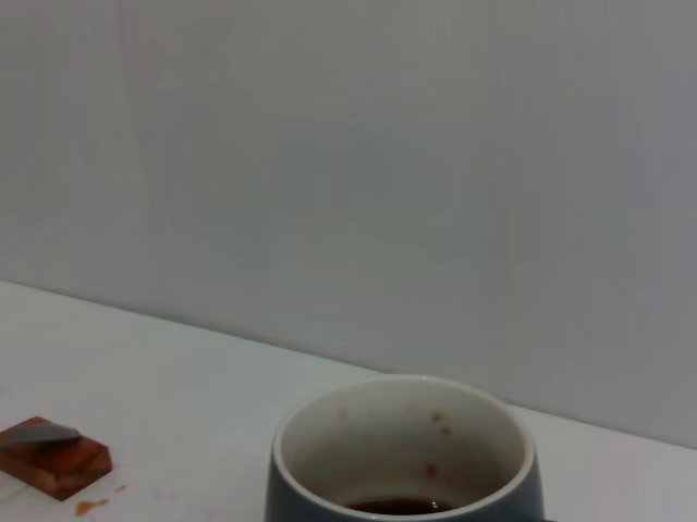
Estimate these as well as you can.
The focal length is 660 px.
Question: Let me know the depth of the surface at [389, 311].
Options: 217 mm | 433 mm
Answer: 433 mm

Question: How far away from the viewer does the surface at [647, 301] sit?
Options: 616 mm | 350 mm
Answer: 350 mm

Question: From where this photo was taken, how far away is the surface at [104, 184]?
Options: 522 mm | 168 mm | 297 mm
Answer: 522 mm

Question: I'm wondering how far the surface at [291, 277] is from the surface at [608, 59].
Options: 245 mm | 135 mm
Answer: 245 mm

